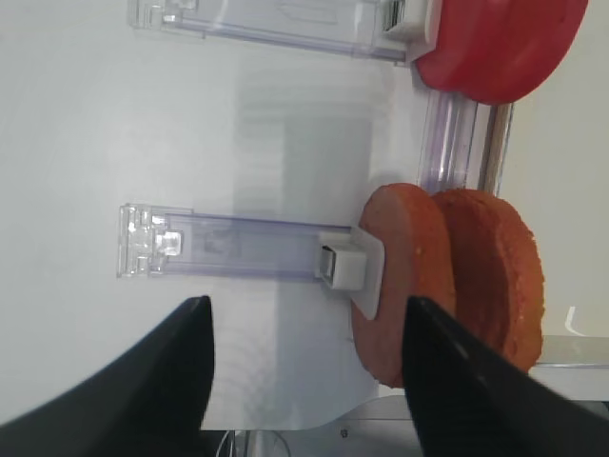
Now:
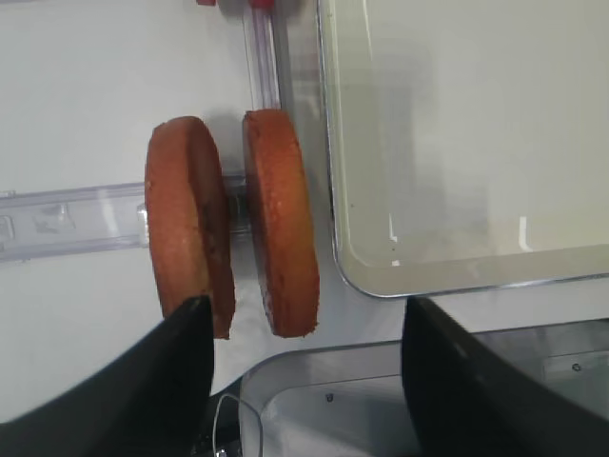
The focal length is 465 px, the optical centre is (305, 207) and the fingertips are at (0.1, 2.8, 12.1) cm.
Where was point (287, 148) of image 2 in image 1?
[525, 237]
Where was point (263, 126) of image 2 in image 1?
[497, 211]
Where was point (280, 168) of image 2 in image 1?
[525, 254]
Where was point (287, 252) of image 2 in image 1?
[524, 328]
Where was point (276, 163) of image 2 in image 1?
[518, 249]
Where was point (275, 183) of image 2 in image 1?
[519, 267]
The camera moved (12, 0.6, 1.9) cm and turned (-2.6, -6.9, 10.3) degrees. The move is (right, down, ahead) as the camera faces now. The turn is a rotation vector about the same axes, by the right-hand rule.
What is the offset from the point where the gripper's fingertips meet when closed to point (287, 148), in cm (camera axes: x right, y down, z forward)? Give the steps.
Same point in image 1: (525, 237)
Lens distortion: small
Without the rotation = (525, 237) rotated by (2.6, 6.9, -10.3) degrees = (598, 169)
Disparity in x = 598 − 287 = 311 px
Pixels from centre = 598 − 305 = 293 px
Depth = (focal length × move right − pixels from centre × move ahead) / disparity = (465 × 12 − 293 × 1.9) / 311 = (5580 − 556.7) / 311 = 5023.3 / 311 = 16.2 cm
Right of the camera = (x − centre x) × depth / focal length = (287 − 305) × 16.2 / 465 = -0.6 cm
Down from the camera = (y − centre y) × depth / focal length = (148 − 207) × 16.2 / 465 = -2.1 cm
Offset = (right, down, depth) − fingertips = (-0.6, -2.1, 16.2) − (0.1, 2.8, 12.1) = (-0.7, -4.9, 4.1) cm
Is that point where the fingertips would close? no
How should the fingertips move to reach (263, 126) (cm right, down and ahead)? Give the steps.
Same point in image 1: (497, 211)
Lens distortion: small
Without the rotation = (497, 211) rotated by (2.6, 6.9, -10.3) degrees = (562, 148)
Disparity in x = 562 − 263 = 299 px
Pixels from centre = 562 − 305 = 257 px
Depth = (focal length × move right − pixels from centre × move ahead) / disparity = (465 × 12 − 257 × 1.9) / 299 = (5580 − 488.3) / 299 = 5091.7 / 299 = 17.0 cm
Right of the camera = (x − centre x) × depth / focal length = (263 − 305) × 17.0 / 465 = -1.5 cm
Down from the camera = (y − centre y) × depth / focal length = (126 − 207) × 17.0 / 465 = -3.0 cm
Offset = (right, down, depth) − fingertips = (-1.5, -3.0, 17.0) − (0.1, 2.8, 12.1) = (-1.6, -5.8, 4.9) cm
Is that point where the fingertips would close? no
